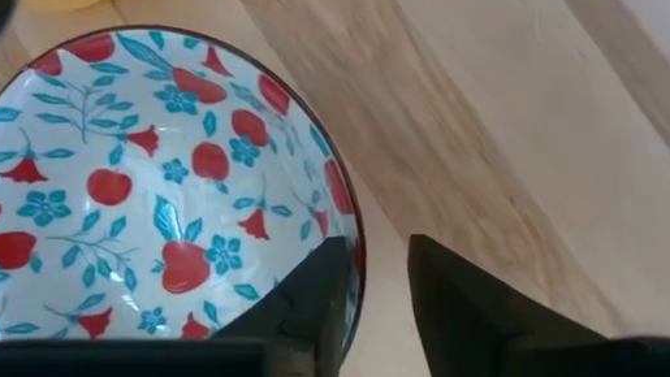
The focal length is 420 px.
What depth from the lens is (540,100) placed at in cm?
13.9

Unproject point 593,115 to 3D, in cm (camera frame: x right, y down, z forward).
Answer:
(8.5, -2.4, 13.6)

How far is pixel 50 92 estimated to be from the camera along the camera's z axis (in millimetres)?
114

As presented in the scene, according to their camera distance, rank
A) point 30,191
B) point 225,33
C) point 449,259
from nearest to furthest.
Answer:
1. point 449,259
2. point 30,191
3. point 225,33

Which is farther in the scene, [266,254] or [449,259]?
[266,254]

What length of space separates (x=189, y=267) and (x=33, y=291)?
0.045 m

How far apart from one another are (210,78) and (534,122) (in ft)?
0.343

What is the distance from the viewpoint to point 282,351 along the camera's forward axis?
3.9 centimetres

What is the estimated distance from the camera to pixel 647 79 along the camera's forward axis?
13.2 centimetres

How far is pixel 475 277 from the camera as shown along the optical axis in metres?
0.080

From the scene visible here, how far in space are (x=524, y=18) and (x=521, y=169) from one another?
5.0cm

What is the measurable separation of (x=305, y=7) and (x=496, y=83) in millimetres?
73

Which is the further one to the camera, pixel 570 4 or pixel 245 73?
pixel 570 4

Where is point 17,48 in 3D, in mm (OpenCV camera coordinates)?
(-132, -58, 175)

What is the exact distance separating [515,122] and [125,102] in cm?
12.3

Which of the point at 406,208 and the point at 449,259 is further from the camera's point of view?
the point at 406,208

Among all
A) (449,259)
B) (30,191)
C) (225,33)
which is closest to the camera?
(449,259)

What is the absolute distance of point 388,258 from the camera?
0.506 feet

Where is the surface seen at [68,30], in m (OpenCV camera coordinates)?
(-0.108, -0.064, 0.170)

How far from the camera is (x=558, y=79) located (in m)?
0.137

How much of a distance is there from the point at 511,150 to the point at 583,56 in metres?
0.037

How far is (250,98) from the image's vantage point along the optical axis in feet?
0.387

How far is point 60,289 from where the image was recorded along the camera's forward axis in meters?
0.133
